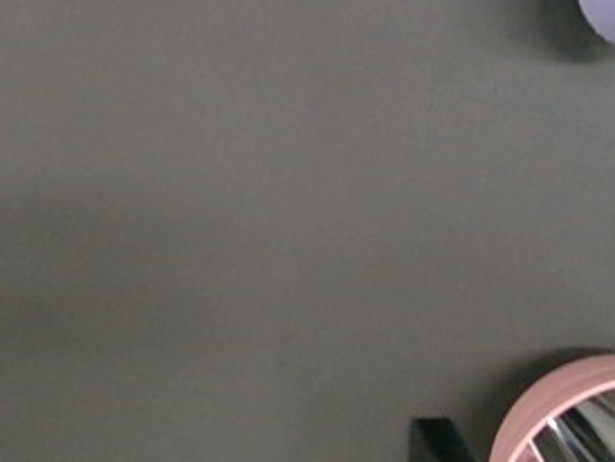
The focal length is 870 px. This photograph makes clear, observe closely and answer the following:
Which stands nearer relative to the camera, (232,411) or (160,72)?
(160,72)

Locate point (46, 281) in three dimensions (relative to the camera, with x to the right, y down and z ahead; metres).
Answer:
(-0.187, 0.036, 0.609)

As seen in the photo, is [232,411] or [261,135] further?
[232,411]

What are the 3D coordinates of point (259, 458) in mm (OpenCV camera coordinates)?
(-38, 168, 664)

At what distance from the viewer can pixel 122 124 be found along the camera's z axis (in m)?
0.578

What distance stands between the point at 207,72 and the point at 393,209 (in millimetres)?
159

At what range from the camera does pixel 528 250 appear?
2.065 ft

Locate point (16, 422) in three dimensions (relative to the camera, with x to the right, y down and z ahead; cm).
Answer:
(-21.7, 14.3, 64.2)

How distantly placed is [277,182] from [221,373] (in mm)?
149

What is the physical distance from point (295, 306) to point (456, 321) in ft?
0.376

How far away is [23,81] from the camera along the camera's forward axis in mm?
563

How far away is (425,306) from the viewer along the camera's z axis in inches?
25.06

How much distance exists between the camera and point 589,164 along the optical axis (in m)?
0.613

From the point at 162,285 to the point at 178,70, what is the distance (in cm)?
15.5

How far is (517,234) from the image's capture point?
0.625 metres

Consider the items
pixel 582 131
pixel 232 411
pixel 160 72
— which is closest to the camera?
pixel 160 72

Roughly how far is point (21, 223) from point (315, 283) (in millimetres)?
211

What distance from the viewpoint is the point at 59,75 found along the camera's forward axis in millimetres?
564

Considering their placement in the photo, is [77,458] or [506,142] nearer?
[506,142]

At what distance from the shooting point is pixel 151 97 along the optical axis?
1.882 ft

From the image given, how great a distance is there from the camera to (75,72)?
56.4 cm

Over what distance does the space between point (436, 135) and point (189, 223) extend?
179 mm

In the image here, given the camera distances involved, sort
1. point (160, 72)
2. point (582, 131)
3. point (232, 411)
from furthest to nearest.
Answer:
point (232, 411), point (582, 131), point (160, 72)
